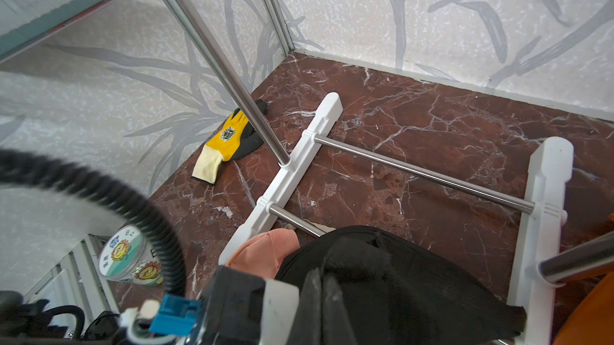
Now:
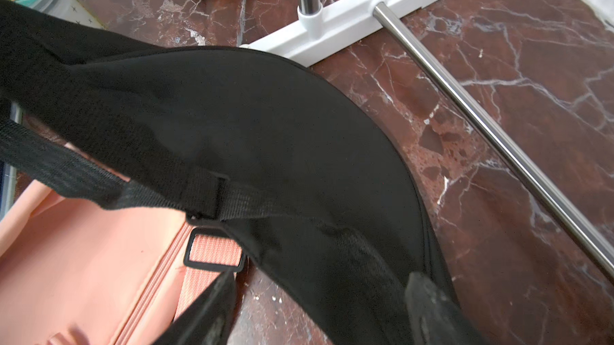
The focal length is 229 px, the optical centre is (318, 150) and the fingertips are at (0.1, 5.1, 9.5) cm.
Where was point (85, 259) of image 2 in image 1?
out of view
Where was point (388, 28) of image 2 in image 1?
[325, 144]
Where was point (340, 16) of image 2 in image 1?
[300, 153]
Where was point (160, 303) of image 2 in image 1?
out of view
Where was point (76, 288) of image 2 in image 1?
out of view
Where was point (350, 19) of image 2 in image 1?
[305, 151]
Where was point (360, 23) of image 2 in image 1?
[311, 149]
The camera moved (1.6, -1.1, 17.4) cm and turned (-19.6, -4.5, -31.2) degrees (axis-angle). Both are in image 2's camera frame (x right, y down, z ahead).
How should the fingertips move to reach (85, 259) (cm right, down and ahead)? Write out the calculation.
Match in image 1: out of view, so can't triangulate
Depth by eye ≈ 17.4 cm
Right of the camera ≈ -17.8 cm
Down from the camera ≈ 7.8 cm
Offset = (right, down, depth) − fingertips = (-17.8, 7.8, 17.4) − (0.1, 5.1, 9.5) = (-17.9, 2.7, 7.9) cm
Between the fingers? no
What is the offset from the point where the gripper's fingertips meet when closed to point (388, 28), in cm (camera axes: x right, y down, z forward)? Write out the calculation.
Match in image 1: (325, 144)
Lens distortion: small, but non-square pixels can throw off triangulation
Depth by eye ≈ 25.3 cm
Right of the camera ≈ 7.8 cm
Down from the camera ≈ -12.5 cm
Offset = (right, down, depth) − fingertips = (7.8, -12.5, 25.3) − (0.1, 5.1, 9.5) = (7.7, -17.6, 15.8) cm
Between the fingers? no
